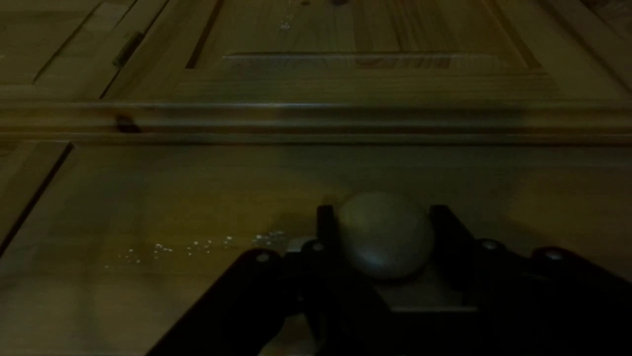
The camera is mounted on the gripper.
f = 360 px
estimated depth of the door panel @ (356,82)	275mm.
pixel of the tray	Tray not visible.
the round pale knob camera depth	163mm.
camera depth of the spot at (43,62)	297mm.
